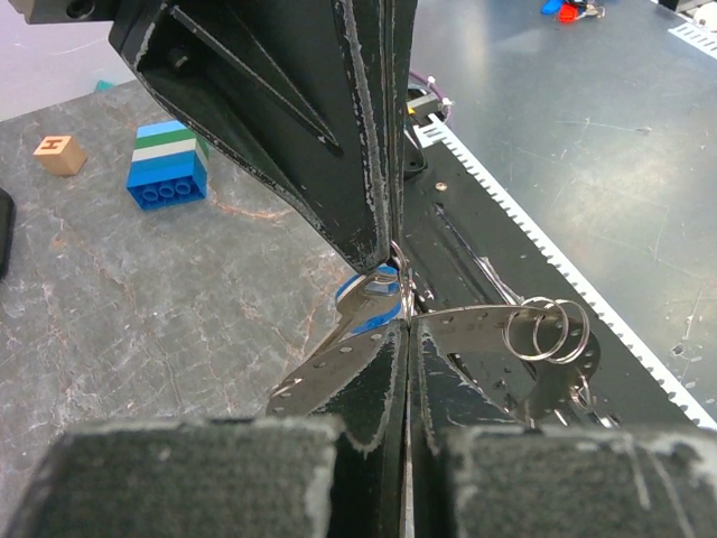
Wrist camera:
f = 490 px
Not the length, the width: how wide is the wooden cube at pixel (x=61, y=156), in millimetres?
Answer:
roughly 47 mm
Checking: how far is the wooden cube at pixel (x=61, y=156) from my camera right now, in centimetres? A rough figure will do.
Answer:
roughly 50 cm
